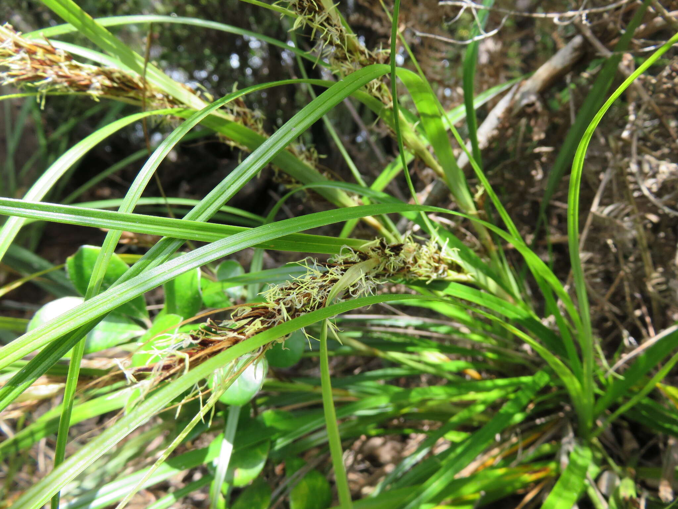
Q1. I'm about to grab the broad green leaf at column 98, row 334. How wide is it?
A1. approx. 2.1 centimeters

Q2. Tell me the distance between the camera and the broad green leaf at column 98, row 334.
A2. approx. 18.1 centimeters

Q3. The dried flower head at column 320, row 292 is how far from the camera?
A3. approx. 13.0 centimeters

